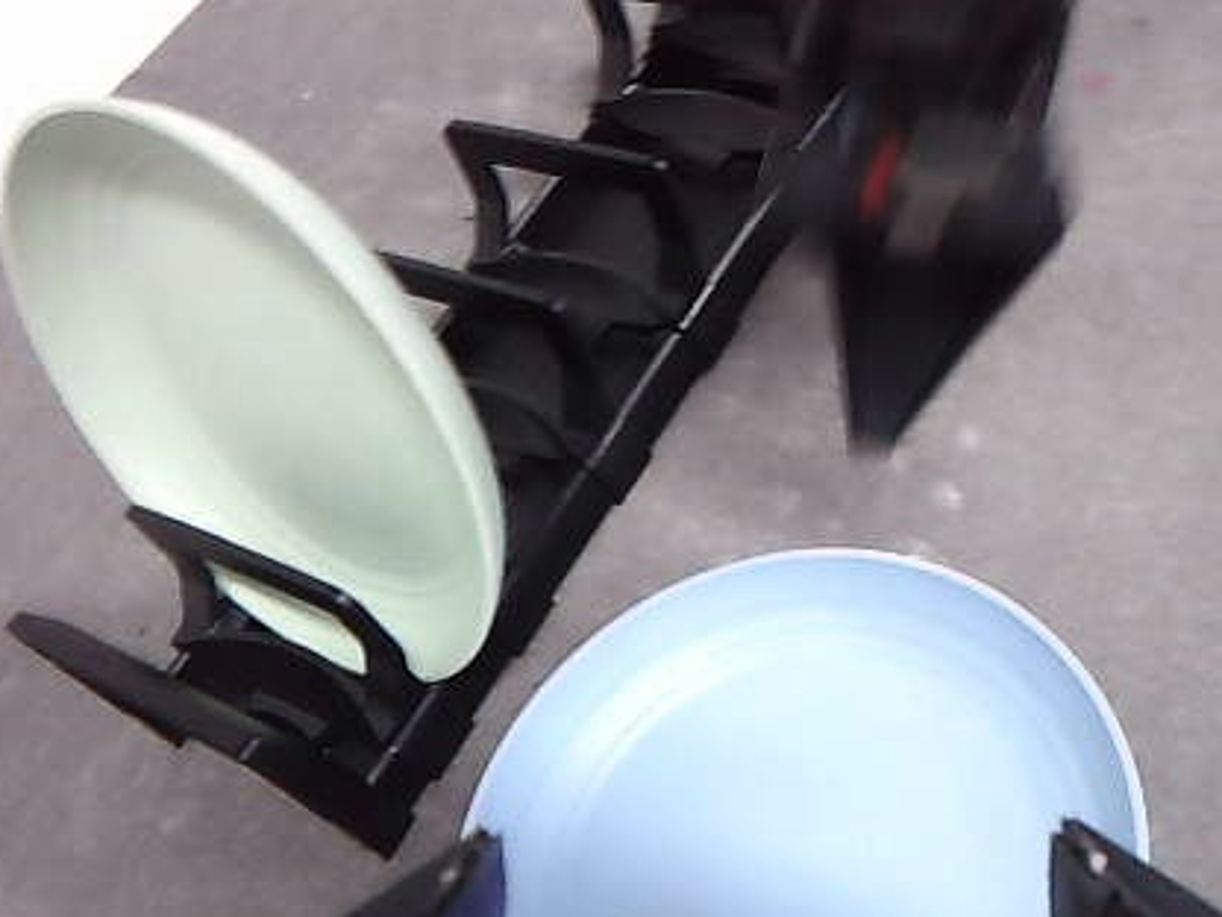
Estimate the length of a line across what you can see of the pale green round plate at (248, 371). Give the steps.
True span: about 18.9 cm
Opposite edges: (18, 142), (492, 616)
Span in pixels = sqrt((492 - 18)^2 + (616 - 142)^2) = 670 px
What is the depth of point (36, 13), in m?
0.689
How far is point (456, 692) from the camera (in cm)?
44.6
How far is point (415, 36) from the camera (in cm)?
67.9
